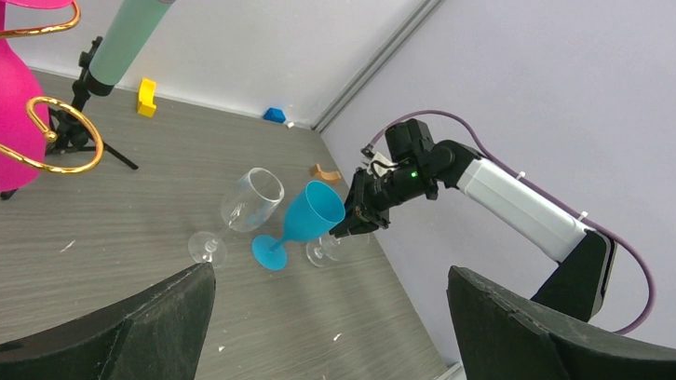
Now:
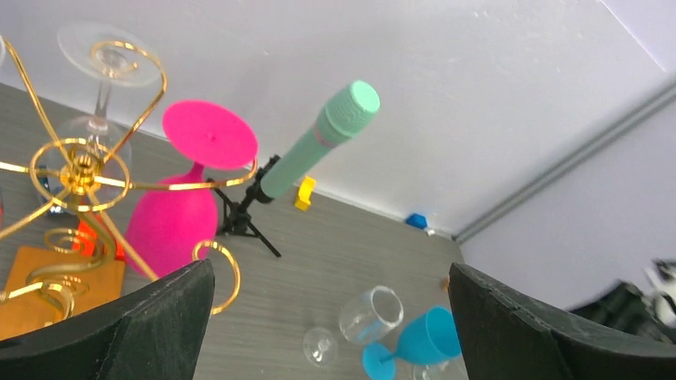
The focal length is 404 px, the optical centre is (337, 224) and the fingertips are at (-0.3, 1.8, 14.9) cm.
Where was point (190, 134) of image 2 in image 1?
out of view
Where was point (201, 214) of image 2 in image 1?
[22, 92]
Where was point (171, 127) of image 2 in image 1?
out of view
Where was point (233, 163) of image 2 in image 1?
[46, 6]
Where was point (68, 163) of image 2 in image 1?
out of view
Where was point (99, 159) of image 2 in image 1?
out of view
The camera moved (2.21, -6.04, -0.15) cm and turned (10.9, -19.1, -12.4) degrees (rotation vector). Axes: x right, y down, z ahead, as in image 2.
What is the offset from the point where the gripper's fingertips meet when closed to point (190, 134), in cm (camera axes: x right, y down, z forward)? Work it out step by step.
Match in image 1: out of view, so can't triangulate
Depth ≈ 30.2 cm
Right of the camera = (x - centre x) * depth / focal length = (190 - 337) * 30.2 / 404 = -11.0 cm
Down from the camera = (y - centre y) * depth / focal length = (134 - 224) * 30.2 / 404 = -6.7 cm
From the fingertips = (right, down, depth) - fingertips = (-11.0, -6.7, 30.2) - (-0.3, 1.8, 14.9) = (-10.7, -8.5, 15.3) cm
Between the fingers? no
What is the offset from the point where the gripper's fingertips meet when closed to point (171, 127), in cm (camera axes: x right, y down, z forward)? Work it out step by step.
Match in image 1: out of view, so can't triangulate
Depth ≈ 29.7 cm
Right of the camera = (x - centre x) * depth / focal length = (171 - 337) * 29.7 / 404 = -12.2 cm
Down from the camera = (y - centre y) * depth / focal length = (127 - 224) * 29.7 / 404 = -7.1 cm
From the fingertips = (right, down, depth) - fingertips = (-12.2, -7.1, 29.7) - (-0.3, 1.8, 14.9) = (-11.9, -8.9, 14.8) cm
Between the fingers? no
